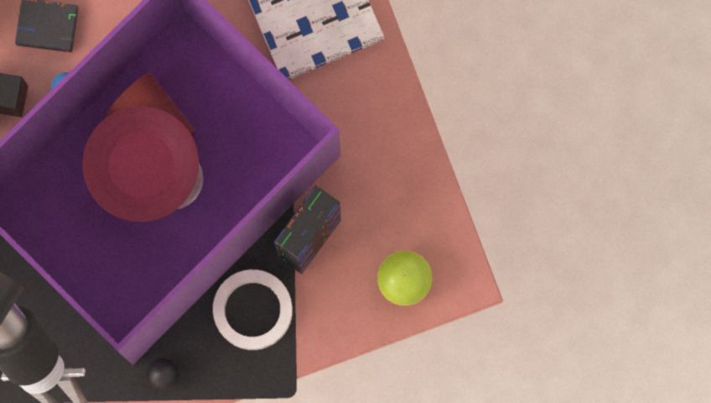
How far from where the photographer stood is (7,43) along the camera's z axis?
3.684m

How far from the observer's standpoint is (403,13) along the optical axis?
443.9 centimetres

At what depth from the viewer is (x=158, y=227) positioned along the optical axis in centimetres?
364.5

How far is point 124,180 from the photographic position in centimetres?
355.9

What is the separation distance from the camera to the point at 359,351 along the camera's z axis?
3625mm

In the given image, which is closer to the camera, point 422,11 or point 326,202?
point 326,202

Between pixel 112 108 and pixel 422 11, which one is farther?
pixel 422 11

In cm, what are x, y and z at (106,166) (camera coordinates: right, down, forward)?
(-33.1, -4.6, 355.9)

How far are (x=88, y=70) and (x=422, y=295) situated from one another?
1.754ft

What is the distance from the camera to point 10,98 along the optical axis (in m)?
3.604

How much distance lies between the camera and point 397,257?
3583mm

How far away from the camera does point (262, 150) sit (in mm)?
3659

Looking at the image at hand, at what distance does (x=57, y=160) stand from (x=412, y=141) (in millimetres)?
486

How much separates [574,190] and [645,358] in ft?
0.978

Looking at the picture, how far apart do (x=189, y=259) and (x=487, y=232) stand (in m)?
0.871

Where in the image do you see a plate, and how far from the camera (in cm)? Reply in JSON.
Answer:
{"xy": [140, 164], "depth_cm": 356.2}

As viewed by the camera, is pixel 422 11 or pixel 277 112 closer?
pixel 277 112

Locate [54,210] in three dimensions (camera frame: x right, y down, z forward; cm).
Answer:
(-40.9, 1.2, 364.9)
